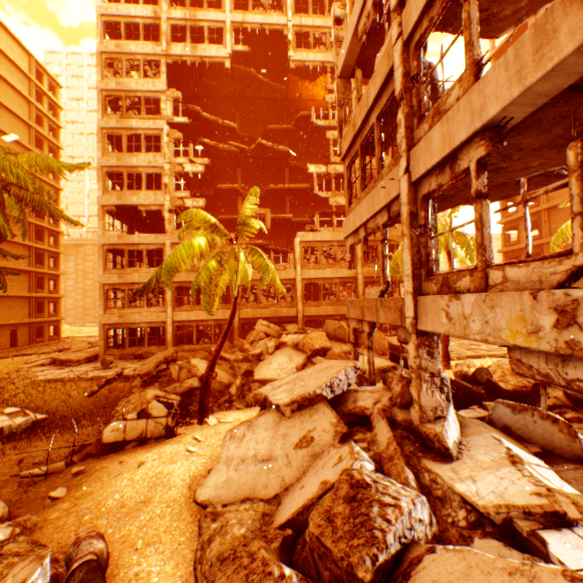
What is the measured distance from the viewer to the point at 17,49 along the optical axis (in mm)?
34750

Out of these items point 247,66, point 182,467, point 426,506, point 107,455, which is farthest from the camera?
point 247,66

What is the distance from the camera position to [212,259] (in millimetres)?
11312

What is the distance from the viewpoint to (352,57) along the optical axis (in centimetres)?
1030

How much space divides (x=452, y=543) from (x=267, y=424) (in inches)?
176

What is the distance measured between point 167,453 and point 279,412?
3.20m

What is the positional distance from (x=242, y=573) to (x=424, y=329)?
15.2 ft

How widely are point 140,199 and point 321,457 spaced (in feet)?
75.8

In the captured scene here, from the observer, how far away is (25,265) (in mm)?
34844

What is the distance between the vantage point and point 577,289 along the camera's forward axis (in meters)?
2.90

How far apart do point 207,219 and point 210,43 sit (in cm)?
2449

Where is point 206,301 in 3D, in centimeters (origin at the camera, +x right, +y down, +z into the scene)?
(-350, 39, 1197)

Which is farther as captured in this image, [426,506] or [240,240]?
[240,240]

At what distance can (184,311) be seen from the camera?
2241cm

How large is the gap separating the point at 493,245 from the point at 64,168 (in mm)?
86494

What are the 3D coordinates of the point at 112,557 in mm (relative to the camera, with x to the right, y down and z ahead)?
(-2974, 4427, 4844)

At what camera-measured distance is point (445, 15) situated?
229 inches

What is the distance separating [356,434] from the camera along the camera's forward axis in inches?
264

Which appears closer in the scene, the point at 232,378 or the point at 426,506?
the point at 426,506

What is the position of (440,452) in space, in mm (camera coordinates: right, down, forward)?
(2740, 2958, 5363)

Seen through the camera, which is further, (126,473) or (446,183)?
(126,473)

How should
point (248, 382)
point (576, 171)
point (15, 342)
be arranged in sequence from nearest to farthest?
point (576, 171), point (248, 382), point (15, 342)

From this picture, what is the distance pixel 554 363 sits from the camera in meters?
3.24
